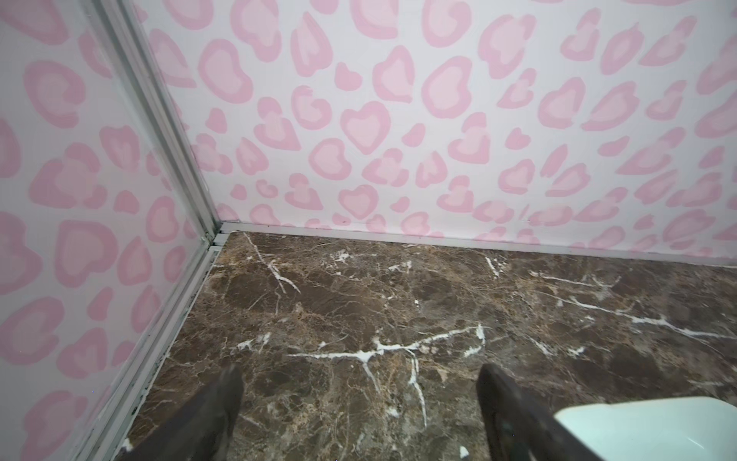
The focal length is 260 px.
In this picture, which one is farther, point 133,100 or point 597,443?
point 133,100

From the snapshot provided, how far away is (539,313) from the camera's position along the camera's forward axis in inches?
15.77

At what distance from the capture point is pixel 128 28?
1.033ft

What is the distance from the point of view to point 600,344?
1.217ft

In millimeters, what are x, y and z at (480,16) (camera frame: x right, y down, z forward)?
(141, -234, 301)

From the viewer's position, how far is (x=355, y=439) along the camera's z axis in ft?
0.938

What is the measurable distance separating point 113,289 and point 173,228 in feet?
0.410

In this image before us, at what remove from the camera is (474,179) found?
436 mm

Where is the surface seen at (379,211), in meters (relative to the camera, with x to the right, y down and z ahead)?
(0.036, -0.032, 0.490)

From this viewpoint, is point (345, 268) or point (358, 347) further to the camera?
point (345, 268)

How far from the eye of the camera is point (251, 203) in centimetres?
49.5

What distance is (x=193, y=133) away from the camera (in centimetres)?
41.1

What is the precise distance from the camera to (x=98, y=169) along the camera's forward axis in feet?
1.021

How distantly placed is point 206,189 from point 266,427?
376 mm

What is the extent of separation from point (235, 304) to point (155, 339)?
0.369 feet

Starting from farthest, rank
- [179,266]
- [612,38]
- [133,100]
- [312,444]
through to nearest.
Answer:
[179,266] > [133,100] > [612,38] > [312,444]

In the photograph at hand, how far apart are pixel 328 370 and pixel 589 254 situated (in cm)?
51.8

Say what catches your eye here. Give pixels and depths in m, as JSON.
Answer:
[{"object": "box", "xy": [638, 427], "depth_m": 0.298}]
